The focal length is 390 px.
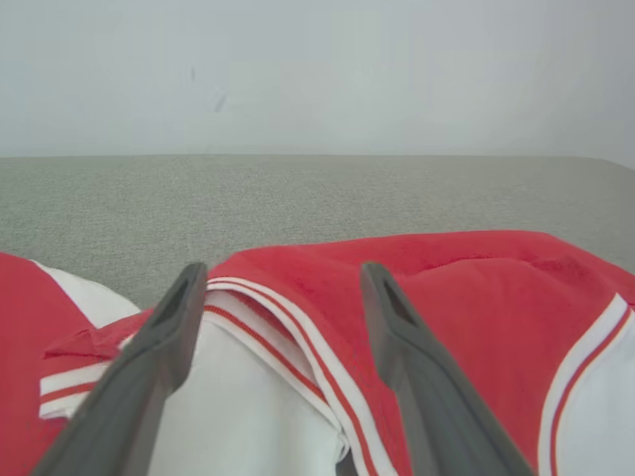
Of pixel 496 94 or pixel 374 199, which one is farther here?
pixel 496 94

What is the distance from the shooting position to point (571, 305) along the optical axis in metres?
0.227

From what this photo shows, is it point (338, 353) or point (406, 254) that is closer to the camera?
point (338, 353)

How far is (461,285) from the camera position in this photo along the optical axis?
218mm

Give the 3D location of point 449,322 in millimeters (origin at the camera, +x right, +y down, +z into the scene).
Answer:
(68, 44, 203)

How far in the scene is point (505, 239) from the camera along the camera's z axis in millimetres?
282

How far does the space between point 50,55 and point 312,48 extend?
0.281m

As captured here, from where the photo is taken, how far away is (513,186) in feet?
1.422

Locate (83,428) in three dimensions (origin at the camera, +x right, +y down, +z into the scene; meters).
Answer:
(-0.038, 0.031, 0.056)

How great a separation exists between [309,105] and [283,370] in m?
0.428

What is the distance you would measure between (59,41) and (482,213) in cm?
43.9

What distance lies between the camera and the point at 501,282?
22.5 cm

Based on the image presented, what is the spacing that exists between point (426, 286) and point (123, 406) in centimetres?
18.0

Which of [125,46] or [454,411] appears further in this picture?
[125,46]

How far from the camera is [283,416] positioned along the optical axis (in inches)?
5.46

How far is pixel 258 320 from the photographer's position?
0.143 meters

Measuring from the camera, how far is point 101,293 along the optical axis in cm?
18.3

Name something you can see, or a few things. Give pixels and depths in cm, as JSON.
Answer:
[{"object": "garment", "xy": [486, 316], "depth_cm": 20.9}]
